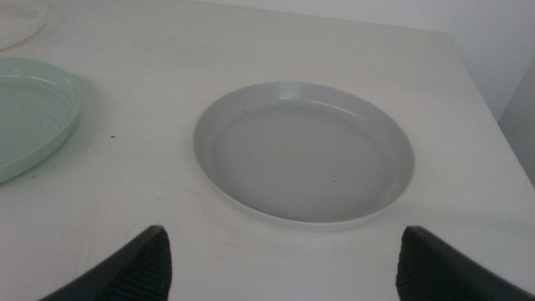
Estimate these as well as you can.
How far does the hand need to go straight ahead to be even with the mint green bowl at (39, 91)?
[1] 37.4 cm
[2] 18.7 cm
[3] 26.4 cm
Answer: [3] 26.4 cm
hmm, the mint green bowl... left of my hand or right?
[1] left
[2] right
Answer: [1] left
